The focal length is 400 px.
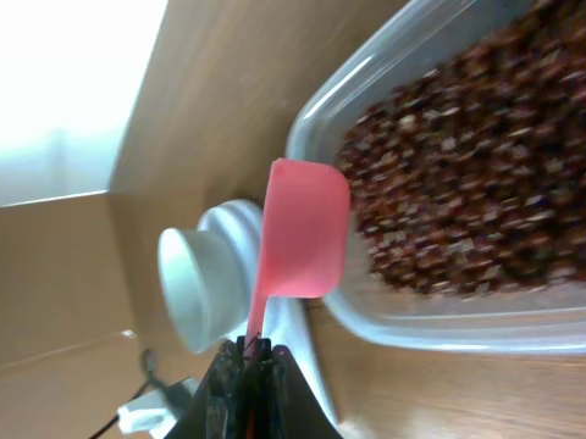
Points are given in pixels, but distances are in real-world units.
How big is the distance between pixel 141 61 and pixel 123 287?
0.698 metres

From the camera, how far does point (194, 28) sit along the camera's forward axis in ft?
1.484

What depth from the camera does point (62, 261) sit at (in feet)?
3.393

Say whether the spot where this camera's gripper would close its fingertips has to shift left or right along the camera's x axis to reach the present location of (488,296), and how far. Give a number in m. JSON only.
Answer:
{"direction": "right", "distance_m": 0.083}

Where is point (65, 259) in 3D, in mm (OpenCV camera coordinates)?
(-625, 109, 1039)

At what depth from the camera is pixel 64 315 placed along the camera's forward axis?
3.287 feet

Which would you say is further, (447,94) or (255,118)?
(255,118)

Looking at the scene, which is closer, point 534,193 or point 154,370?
point 534,193

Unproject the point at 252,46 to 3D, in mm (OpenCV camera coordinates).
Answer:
(-38, -157, 357)

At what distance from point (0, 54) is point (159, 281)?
458 mm

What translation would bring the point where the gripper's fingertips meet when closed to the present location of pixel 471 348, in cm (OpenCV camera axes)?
(7.0, 1.1, 5.0)

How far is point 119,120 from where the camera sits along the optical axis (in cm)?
76.1

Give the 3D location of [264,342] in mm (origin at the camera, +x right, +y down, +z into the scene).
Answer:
(-7, 28, 92)

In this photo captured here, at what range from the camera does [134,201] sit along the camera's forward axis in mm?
849

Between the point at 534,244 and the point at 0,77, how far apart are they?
2.281ft

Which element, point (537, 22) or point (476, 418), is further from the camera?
point (476, 418)

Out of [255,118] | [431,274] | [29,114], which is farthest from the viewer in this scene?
[29,114]

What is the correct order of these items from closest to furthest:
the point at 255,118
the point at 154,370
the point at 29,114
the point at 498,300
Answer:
the point at 498,300 → the point at 255,118 → the point at 29,114 → the point at 154,370

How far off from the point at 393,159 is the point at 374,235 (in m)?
0.042

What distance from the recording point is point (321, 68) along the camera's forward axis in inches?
11.30

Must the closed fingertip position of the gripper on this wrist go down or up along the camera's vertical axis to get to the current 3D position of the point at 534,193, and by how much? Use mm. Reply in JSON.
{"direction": "up", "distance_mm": 44}

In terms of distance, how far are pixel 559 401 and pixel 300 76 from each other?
10.08 inches

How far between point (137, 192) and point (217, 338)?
22.00 inches

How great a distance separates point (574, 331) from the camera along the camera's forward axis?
123 millimetres

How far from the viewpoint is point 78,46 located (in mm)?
539

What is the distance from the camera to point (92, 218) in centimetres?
110.0

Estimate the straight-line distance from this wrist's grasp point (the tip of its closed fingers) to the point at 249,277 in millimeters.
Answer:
256
